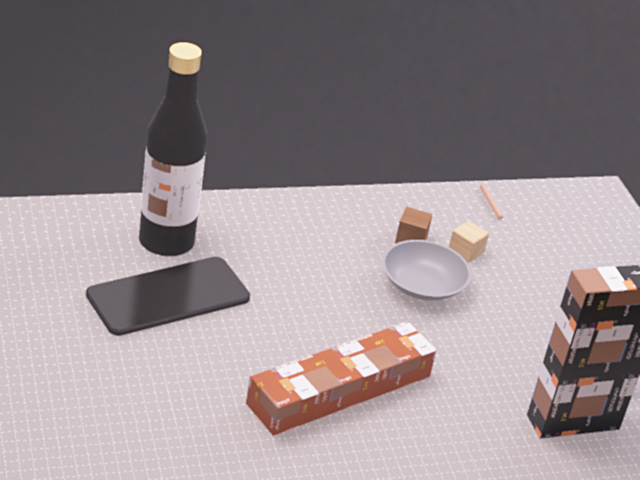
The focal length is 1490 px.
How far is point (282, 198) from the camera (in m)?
1.673
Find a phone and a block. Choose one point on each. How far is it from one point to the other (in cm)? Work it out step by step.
Phone: at (167, 295), depth ≈ 149.8 cm
Block: at (413, 225), depth ≈ 161.5 cm
Gap in the image plane ≈ 26.4 cm
Depth gap = 161.5 - 149.8 = 11.7 cm
Total distance = sqrt(gap in the image plane^2 + depth gap^2) = sqrt(26.4^2 + 11.7^2) = 28.9 cm
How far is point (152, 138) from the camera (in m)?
1.486
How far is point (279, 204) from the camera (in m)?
1.663
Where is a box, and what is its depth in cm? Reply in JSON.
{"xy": [590, 355], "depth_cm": 136.4}
